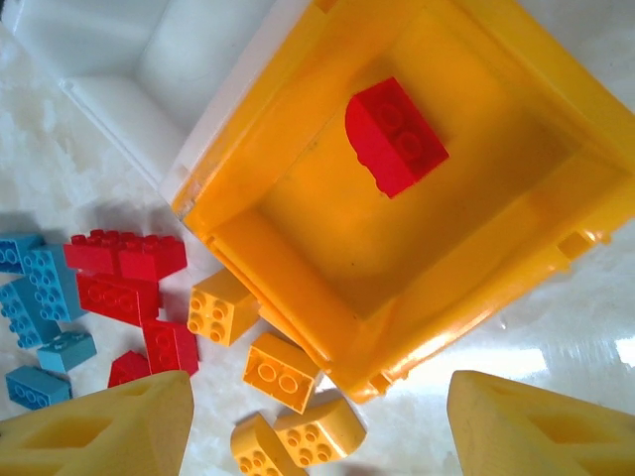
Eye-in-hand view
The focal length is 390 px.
Can you confirm whether the red lego brick at [395, 144] is wider than 69 millimetres? Answer: no
the spot where the red lego brick at [395, 144] is: what camera-relative move (left/right, up/down, forward/back) gets the orange lego at [279, 369] there? (in mm) Roughly is fine. Answer: 60 millimetres right, 127 millimetres up, 81 millimetres back
